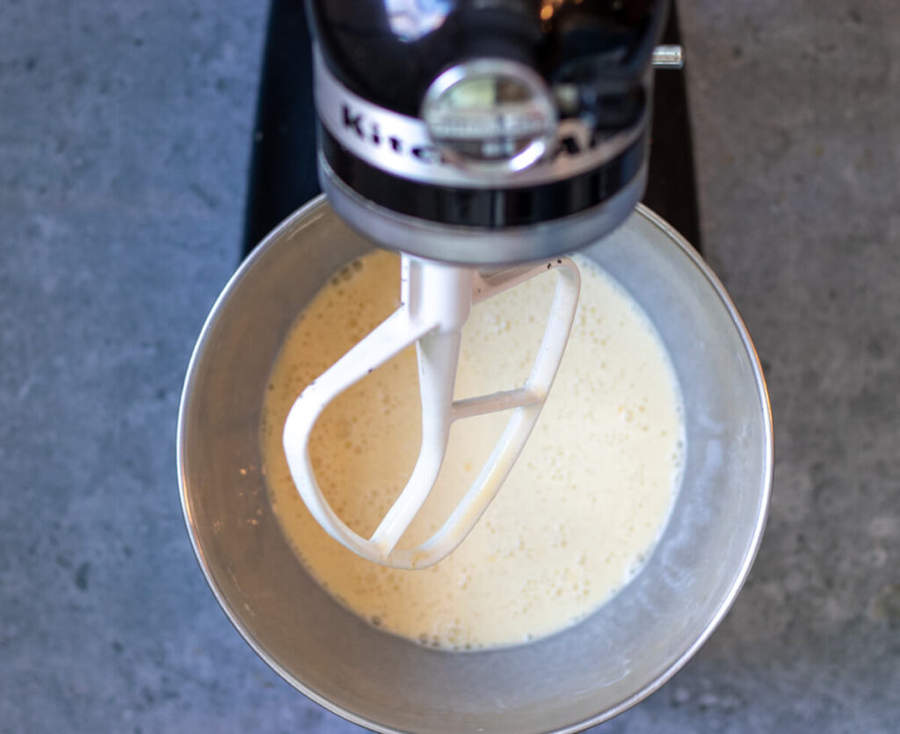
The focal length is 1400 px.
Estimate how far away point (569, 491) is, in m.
0.690
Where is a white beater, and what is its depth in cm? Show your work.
Pixel: (438, 377)
Endpoints: (348, 548), (516, 266)
Apparent size = √((516 − 348)² + (548 − 266)²) = 328 px
True size ≈ 12.0 cm
Distance = focal length × true size ÷ apparent size = 1400 × 12.0 ÷ 328 = 51.2 cm
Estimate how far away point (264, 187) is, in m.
0.715
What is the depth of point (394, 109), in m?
0.412
